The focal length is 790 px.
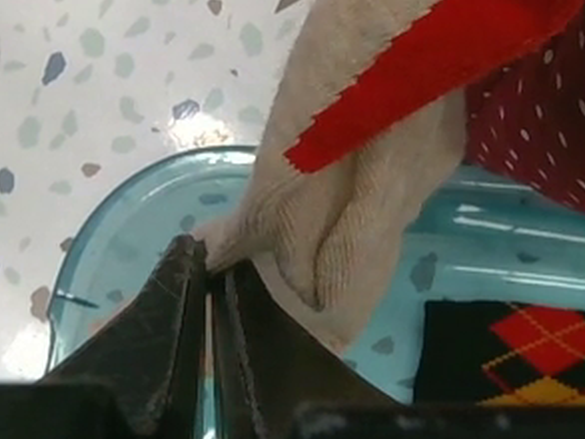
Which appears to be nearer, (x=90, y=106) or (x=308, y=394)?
(x=308, y=394)

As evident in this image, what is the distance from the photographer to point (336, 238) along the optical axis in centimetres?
14.1

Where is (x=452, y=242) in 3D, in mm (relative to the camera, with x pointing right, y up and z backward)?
(78, -11, -402)

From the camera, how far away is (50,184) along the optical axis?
0.442m

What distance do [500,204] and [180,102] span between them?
18.8 cm

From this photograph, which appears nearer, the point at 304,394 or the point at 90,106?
the point at 304,394

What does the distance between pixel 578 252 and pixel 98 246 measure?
0.227m

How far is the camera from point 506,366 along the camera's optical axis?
0.382m

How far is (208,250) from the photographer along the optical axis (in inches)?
5.23

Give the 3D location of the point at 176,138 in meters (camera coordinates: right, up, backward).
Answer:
(-0.066, 0.046, -0.438)

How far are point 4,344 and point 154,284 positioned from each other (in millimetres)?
346

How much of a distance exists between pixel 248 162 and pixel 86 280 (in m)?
0.088

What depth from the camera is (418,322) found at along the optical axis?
0.401 metres

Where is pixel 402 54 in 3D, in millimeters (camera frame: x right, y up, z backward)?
(14, 21, -102)

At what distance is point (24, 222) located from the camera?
1.443 ft

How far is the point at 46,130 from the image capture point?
0.450m

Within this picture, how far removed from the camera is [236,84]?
1.442ft

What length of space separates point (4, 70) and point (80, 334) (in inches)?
7.94

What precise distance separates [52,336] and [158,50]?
18.8cm

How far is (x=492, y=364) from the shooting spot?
38.3cm
